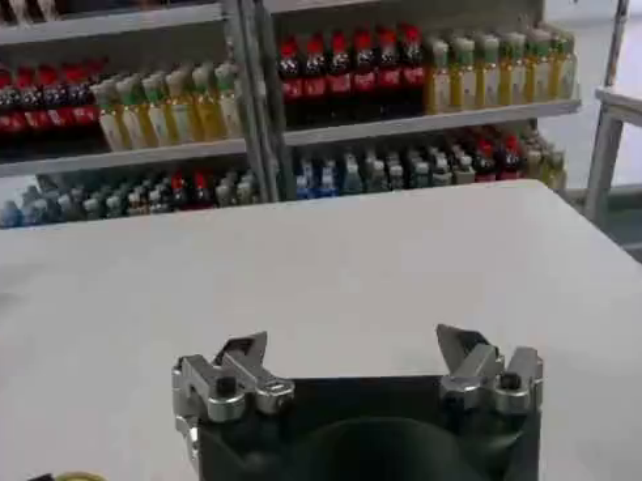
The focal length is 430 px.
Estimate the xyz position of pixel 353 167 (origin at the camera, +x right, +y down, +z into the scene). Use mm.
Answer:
(104, -226, 1356)

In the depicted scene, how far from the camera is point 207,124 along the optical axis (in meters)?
1.320

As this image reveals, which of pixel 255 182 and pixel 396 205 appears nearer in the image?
pixel 396 205

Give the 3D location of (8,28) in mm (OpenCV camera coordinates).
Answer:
(-839, -571, 1213)

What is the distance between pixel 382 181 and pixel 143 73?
814mm

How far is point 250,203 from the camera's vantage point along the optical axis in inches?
54.68

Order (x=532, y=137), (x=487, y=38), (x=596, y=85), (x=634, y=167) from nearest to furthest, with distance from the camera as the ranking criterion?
(x=487, y=38) → (x=532, y=137) → (x=596, y=85) → (x=634, y=167)

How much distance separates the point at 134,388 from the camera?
34.3cm

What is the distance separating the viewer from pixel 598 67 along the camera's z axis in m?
1.639

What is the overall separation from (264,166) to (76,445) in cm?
102.9

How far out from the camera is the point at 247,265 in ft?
1.627

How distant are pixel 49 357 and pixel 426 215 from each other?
17.23 inches

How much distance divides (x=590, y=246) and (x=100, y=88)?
132.6cm

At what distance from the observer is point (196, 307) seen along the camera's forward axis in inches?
17.10

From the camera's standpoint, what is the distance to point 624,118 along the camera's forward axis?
1.033 meters

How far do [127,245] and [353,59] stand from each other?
3.003ft

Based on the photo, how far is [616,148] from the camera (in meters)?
1.114

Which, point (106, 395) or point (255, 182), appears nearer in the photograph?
point (106, 395)

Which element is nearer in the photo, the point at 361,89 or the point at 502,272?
the point at 502,272

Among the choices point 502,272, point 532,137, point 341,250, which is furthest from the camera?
point 532,137

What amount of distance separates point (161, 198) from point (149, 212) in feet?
0.195

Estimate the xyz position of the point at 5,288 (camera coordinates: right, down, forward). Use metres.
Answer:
(-0.367, 0.056, 0.519)

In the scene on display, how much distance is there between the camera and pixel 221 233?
0.584 m
